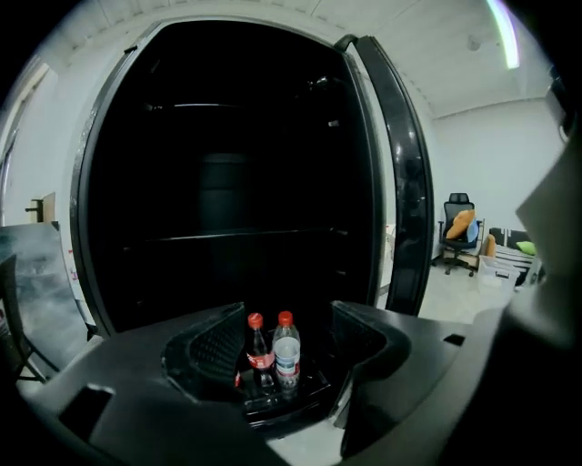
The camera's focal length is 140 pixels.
**Give an estimate of the distance between the cola bottle at 258,352 and the spot at 232,269. In cm, please. Number only.**
25.0

**Distance between the spot at 213,192 and the spot at 257,324 please
In cm, please. Number only.**
37.1

**Need depth of the cola bottle at 258,352 from the camera. In cm, please. Number only.**
25.1

**What depth does the camera see the spot at 232,269 at? In cm, please. Number only.**
40.8

**please estimate depth for the spot at 366,175
In cm, please. Number only.**
16.9

**Is it more than 70 centimeters from the camera to the spot at 224,267? Reply YES or NO.**
NO

